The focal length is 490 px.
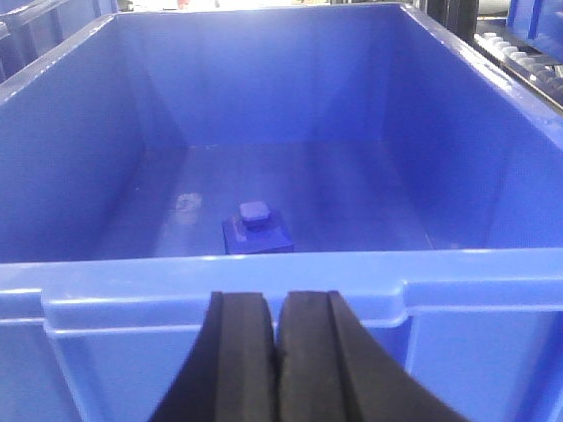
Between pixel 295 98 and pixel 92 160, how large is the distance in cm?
25.9

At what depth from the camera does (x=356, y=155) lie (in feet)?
1.949

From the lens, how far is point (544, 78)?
761mm

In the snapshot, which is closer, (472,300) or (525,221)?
(472,300)

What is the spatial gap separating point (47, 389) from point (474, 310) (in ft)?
0.563

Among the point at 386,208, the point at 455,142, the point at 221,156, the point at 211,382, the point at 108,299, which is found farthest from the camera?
the point at 221,156

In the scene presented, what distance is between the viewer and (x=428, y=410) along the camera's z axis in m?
0.071

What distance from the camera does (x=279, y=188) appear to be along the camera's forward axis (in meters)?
0.537

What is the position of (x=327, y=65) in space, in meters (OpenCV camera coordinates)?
(0.055, -0.174, 0.582)

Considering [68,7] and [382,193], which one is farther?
[68,7]

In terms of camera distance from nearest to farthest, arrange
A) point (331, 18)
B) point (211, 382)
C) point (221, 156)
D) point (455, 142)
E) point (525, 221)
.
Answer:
point (211, 382)
point (525, 221)
point (455, 142)
point (331, 18)
point (221, 156)

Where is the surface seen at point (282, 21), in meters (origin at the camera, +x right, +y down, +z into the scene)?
(0.002, -0.218, 0.559)

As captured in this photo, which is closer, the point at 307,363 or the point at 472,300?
the point at 307,363

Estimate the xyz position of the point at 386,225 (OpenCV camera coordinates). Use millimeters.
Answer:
(99, 14, 464)

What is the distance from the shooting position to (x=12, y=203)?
32.5cm

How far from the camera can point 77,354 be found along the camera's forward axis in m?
0.187

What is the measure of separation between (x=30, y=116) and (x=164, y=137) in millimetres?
275

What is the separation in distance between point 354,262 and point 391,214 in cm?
31.3

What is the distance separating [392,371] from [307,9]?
545mm

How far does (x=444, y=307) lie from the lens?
6.96 inches

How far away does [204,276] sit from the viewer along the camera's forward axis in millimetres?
173

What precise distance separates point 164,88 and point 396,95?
0.277 meters

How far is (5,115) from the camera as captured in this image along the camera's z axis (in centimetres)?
32.4
